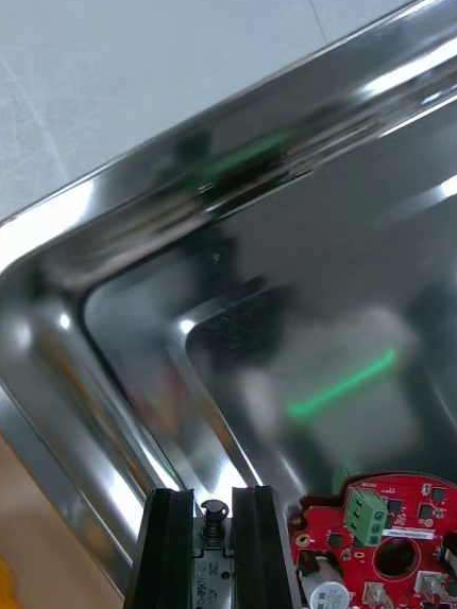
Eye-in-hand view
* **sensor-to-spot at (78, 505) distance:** 13.5 centimeters.
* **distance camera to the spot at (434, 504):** 17.4 centimeters.
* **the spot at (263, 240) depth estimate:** 14.6 centimeters.
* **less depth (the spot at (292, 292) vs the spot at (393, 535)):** The spot at (292, 292).
